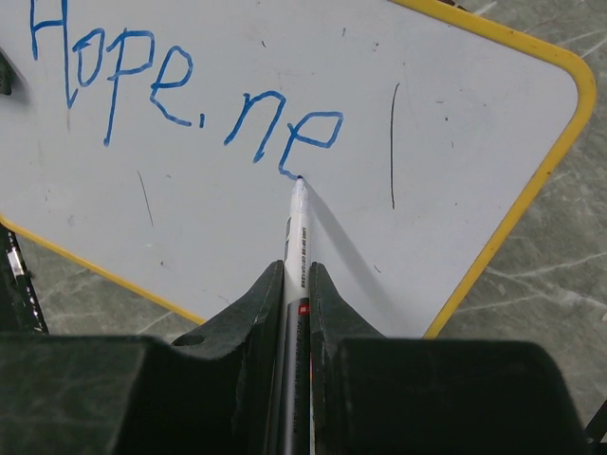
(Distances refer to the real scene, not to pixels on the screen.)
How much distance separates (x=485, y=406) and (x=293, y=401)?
7.4cm

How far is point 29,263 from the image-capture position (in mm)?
365

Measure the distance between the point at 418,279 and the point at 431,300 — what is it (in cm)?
1.2

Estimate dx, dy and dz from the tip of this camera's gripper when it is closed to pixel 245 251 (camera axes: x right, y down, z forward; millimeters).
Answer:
(-32, -4, 61)

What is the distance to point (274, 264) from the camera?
14.4 centimetres

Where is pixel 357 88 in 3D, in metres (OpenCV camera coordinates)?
(0.020, -0.060, 0.163)

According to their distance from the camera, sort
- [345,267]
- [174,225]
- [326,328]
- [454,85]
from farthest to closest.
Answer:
[174,225] > [345,267] > [454,85] > [326,328]

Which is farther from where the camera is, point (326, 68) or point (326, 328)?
point (326, 68)

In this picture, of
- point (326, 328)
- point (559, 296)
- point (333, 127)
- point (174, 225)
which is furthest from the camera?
point (559, 296)

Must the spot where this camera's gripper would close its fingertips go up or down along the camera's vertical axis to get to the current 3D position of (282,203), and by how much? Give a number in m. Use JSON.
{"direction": "up", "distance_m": 0.030}

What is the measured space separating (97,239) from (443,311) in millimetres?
210

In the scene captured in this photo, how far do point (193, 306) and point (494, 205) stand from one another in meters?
0.179

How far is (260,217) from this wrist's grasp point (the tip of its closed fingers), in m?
0.060

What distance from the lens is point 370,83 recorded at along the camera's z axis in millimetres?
161

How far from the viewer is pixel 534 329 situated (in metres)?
0.311

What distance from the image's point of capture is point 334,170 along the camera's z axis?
181 mm

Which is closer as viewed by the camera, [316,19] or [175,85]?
[316,19]

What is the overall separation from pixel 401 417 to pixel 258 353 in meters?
0.055

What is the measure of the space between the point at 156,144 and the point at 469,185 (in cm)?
16.2

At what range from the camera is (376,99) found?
163 mm

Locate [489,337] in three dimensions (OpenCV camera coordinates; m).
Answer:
(0.151, 0.095, 0.313)

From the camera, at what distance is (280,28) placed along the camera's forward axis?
0.530 feet

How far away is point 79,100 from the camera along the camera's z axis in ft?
0.668

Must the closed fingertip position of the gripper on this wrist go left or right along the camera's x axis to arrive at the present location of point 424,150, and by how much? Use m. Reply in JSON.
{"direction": "right", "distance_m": 0.056}

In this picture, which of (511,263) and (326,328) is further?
(511,263)

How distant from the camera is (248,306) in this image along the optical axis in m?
0.100

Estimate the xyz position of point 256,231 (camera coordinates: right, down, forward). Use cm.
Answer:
(-3.0, 0.3, 20.3)
